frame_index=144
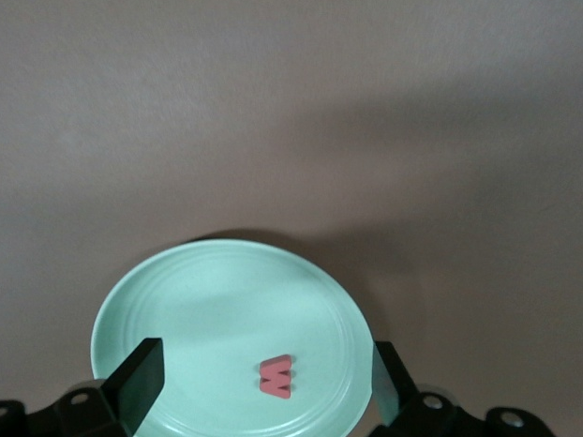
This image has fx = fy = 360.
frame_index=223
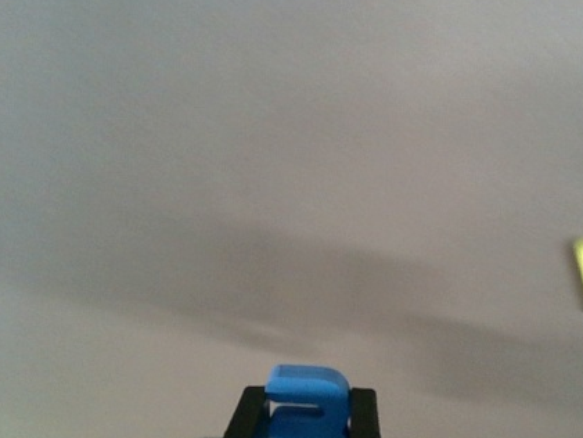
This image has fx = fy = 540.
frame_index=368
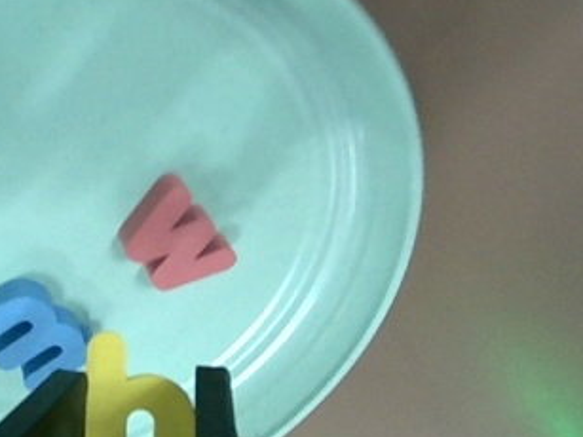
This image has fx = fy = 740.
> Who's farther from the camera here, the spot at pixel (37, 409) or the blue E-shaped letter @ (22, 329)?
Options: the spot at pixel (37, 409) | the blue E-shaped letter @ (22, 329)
the blue E-shaped letter @ (22, 329)
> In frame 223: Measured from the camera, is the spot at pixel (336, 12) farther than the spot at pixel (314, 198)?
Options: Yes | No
No
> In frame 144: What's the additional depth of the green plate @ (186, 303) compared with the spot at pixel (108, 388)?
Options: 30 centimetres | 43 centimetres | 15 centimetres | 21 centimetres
15 centimetres
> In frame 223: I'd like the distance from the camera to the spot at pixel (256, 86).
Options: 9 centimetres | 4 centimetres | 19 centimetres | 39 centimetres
19 centimetres
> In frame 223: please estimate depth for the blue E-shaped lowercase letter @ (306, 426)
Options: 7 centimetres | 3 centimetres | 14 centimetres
14 centimetres
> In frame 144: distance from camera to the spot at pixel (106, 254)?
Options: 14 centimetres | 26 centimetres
26 centimetres
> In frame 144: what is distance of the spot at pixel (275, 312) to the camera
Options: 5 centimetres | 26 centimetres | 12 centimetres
26 centimetres
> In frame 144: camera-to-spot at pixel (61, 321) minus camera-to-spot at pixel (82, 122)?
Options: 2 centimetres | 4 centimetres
4 centimetres
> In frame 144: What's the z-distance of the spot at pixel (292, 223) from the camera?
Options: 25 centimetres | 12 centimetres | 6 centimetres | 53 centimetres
25 centimetres
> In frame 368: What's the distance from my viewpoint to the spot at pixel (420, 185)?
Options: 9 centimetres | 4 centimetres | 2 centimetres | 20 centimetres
20 centimetres
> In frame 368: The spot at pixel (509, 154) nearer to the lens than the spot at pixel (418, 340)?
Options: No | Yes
Yes
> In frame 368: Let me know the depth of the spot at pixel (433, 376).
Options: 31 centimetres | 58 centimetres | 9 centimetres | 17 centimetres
31 centimetres
